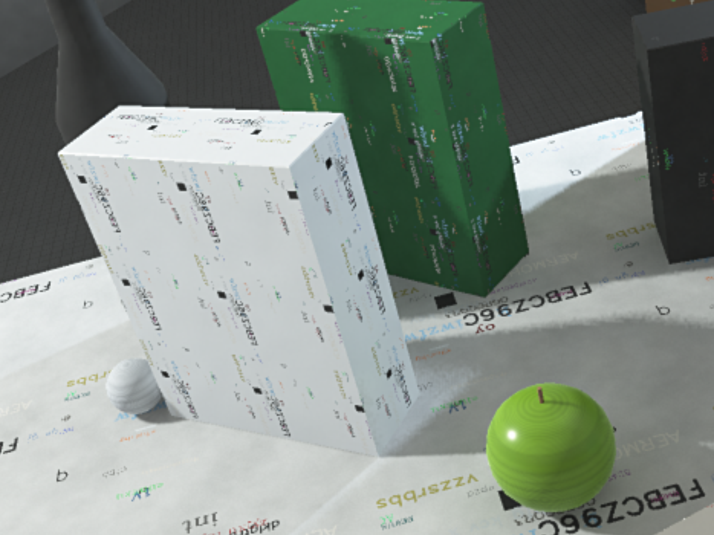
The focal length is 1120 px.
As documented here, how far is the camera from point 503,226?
80.4 centimetres

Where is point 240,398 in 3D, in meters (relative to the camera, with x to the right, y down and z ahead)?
(-0.074, 0.084, 0.726)

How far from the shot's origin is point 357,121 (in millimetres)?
781

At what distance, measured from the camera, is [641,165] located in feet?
2.96

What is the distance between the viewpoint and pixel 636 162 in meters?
0.91

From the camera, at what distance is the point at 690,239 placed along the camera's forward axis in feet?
2.53

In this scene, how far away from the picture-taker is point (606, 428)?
0.60 metres

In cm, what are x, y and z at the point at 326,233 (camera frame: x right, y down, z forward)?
(-1.7, -1.9, 61.8)

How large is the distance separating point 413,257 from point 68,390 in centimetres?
27.1

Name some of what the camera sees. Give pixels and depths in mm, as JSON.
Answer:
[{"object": "box", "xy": [249, 269], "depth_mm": 646}, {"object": "ball", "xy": [133, 387], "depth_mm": 765}]

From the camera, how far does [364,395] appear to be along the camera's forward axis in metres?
0.67

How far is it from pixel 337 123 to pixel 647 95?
0.24 meters

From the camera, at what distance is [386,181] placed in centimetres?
79.8
